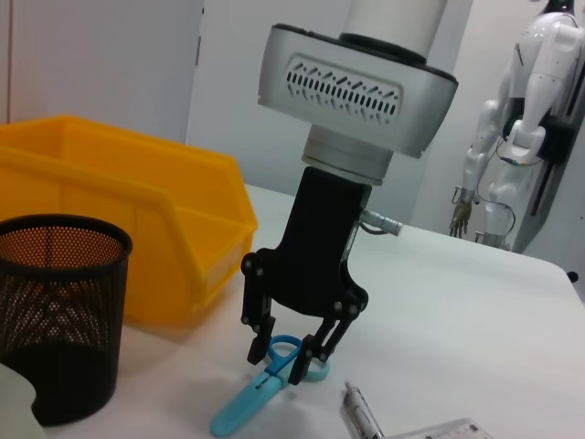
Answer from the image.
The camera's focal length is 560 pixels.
What's the distance between the yellow bin at pixel x=110, y=210 and the silver pen at pixel x=360, y=412?
approx. 0.233 metres

Is the point at x=505, y=219 nearer the camera than the silver pen at pixel x=360, y=412, or is it the reverse?
the silver pen at pixel x=360, y=412

The point at x=271, y=140 is less than 0.7 metres from camera, true? Answer yes or no.
no

Q: distance between the point at x=345, y=91 and the point at x=271, y=140?
approx. 0.614 metres

